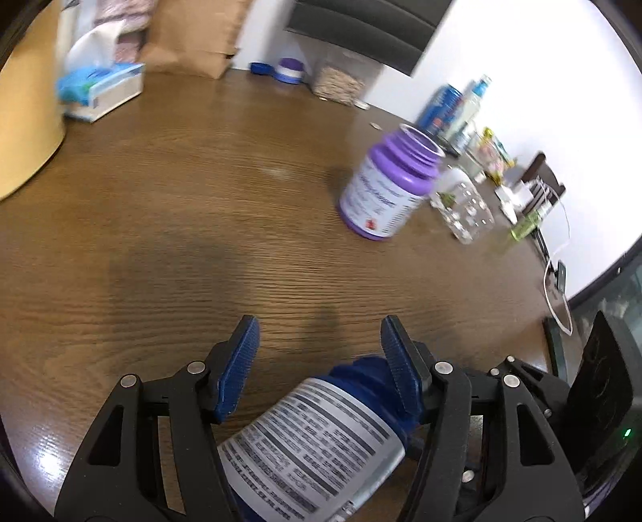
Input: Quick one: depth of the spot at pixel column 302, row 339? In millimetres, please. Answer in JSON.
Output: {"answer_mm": 149}
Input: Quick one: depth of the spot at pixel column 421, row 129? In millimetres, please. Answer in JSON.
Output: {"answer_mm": 574}
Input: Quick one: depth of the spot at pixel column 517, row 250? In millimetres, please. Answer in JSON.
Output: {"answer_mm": 408}
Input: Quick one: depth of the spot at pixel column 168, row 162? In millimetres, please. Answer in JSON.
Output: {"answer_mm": 186}
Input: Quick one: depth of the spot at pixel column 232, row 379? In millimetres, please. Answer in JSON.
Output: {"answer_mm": 73}
